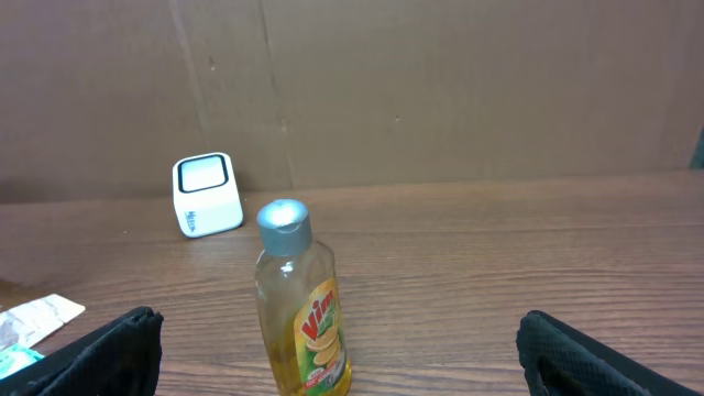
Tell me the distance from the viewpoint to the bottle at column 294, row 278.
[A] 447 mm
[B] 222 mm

[B]

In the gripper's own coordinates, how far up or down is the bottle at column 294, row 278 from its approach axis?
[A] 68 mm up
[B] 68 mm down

[B]

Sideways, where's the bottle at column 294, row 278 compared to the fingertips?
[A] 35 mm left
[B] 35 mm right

[A]

